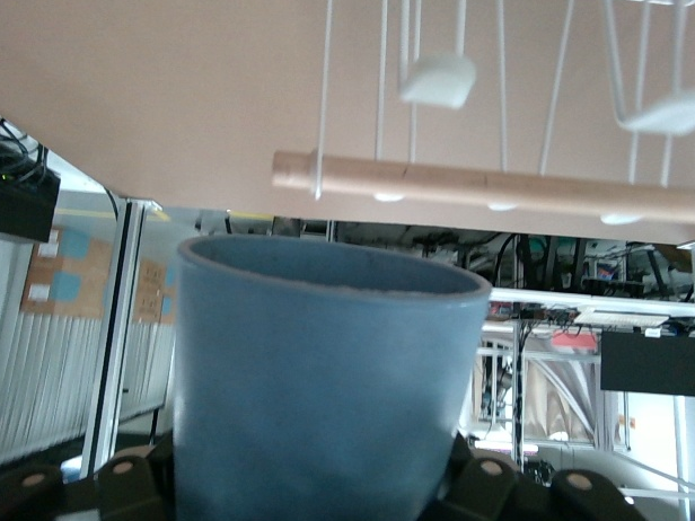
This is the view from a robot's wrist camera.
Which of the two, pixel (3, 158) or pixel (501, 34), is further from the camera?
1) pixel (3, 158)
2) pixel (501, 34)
1
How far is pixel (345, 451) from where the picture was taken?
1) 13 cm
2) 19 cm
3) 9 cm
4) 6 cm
3
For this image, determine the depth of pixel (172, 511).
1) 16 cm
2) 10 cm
2
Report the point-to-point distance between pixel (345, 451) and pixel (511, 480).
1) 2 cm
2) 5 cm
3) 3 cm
2
